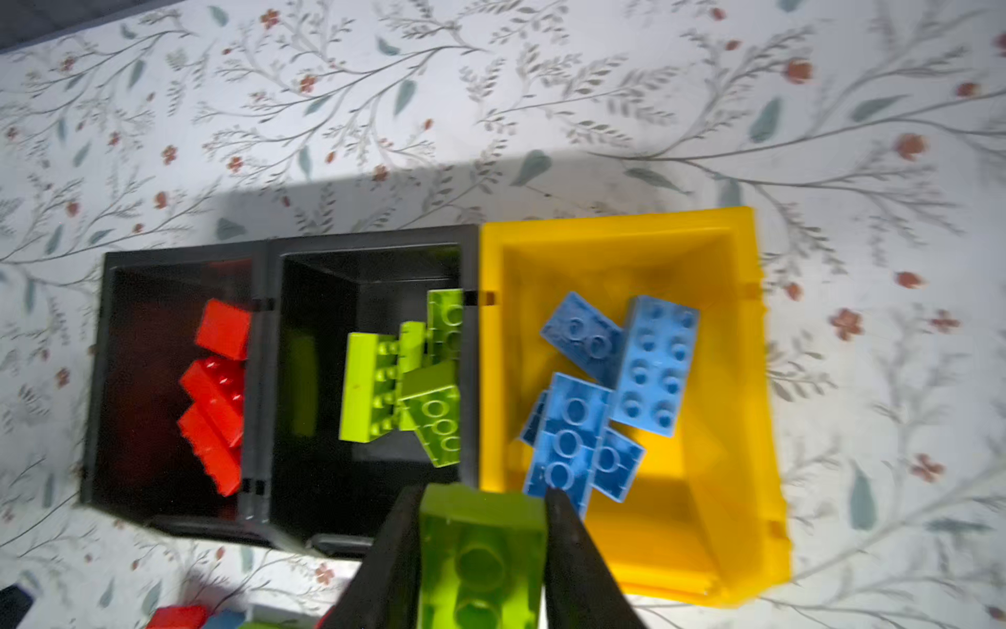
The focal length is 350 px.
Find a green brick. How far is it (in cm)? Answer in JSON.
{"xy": [483, 533], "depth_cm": 7.5}
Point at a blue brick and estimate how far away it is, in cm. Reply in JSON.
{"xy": [655, 363], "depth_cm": 18.2}
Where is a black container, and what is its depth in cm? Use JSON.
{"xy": [351, 282], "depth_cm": 25.5}
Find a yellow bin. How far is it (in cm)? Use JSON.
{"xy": [693, 542], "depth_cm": 19.2}
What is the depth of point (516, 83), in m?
0.263
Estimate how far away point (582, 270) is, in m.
0.224
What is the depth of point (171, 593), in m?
0.272
